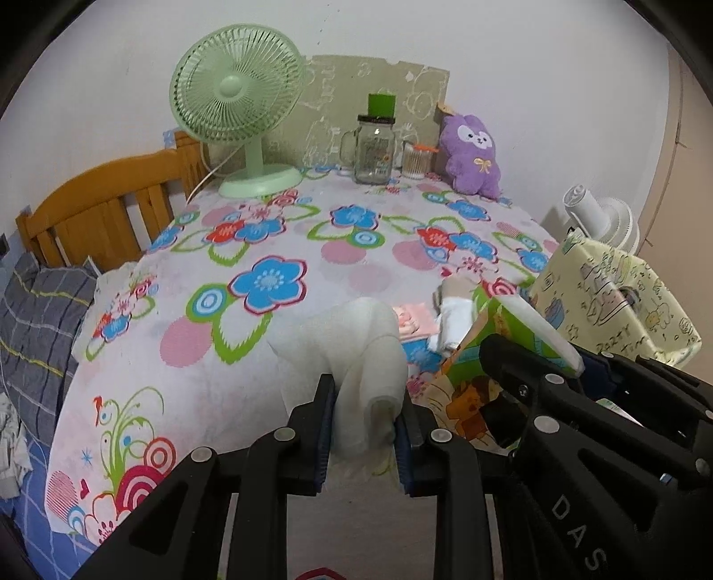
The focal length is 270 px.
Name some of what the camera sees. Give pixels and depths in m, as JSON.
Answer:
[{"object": "white soft cloth", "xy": [357, 344], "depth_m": 0.111}]

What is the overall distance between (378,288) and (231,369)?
0.158m

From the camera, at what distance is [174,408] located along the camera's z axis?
166mm

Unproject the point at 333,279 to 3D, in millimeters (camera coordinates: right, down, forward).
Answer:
(-27, -33, 280)

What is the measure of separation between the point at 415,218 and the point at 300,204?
0.615 ft

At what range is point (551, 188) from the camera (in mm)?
654

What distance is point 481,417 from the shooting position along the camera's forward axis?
0.120 metres

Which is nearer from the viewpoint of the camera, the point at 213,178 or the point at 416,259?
the point at 416,259

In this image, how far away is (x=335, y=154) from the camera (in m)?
0.570

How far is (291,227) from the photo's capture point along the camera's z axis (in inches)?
14.10

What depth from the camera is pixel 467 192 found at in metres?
0.510

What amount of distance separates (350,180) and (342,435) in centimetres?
52.7

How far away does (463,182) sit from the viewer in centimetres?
50.2

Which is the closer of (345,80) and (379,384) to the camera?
(379,384)

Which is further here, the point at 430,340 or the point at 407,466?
the point at 430,340

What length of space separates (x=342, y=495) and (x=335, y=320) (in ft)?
0.355

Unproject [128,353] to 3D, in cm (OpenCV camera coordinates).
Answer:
(-22.2, 3.9, 19.2)

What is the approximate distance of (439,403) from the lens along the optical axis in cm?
14.2
